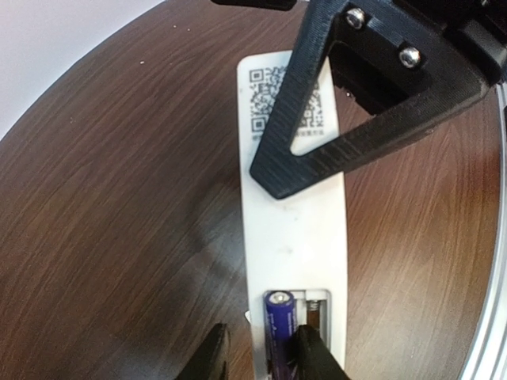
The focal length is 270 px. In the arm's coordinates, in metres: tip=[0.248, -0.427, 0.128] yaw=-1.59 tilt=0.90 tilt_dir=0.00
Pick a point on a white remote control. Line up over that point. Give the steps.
White remote control: pixel (297, 237)
Going straight down, the gripper lands at: (263, 336)
Error right in the image ≈ 0.011 m
Error up in the image ≈ 0.032 m
Image right, in the arm's axes = (cos(yaw), sin(yaw)) = (cos(-1.59), sin(-1.59)) = (-0.019, -1.000)
Image up, in the arm's axes = (-sin(yaw), cos(yaw)) = (1.000, -0.019)
Move = error right × image right + error up × image up = 0.011 × (-0.019, -1.000) + 0.032 × (1.000, -0.019) = (0.032, -0.012) m
Goal = tip + move = (0.248, -0.427) + (0.032, -0.012) = (0.280, -0.439) m
Length of the move = √(0.032² + (-0.012)²) = 0.034 m
Already lined up (within 0.02 m)? 0.034 ≥ 0.02, so no
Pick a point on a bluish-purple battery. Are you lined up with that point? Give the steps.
Bluish-purple battery: pixel (280, 333)
Going straight down, the gripper lands at: (263, 336)
Error right in the image ≈ 0.006 m
Error up in the image ≈ 0.001 m
Image right, in the arm's axes = (cos(yaw), sin(yaw)) = (cos(-1.59), sin(-1.59)) = (-0.019, -1.000)
Image up, in the arm's axes = (-sin(yaw), cos(yaw)) = (1.000, -0.019)
Move = error right × image right + error up × image up = 0.006 × (-0.019, -1.000) + 0.001 × (1.000, -0.019) = (0.001, -0.006) m
Goal = tip + move = (0.248, -0.427) + (0.001, -0.006) = (0.249, -0.433) m
Length of the move = √(0.001² + (-0.006)²) = 0.006 m
Lined up (within 0.02 m)? 0.006 < 0.02, so yes
